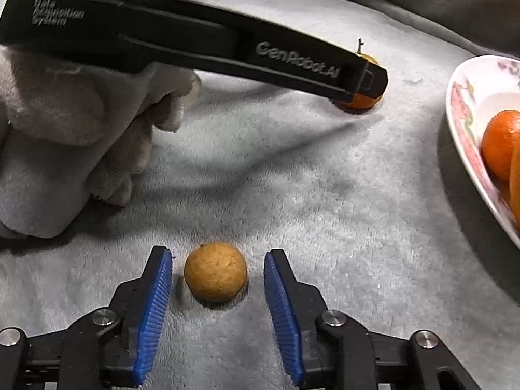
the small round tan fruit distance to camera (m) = 0.11
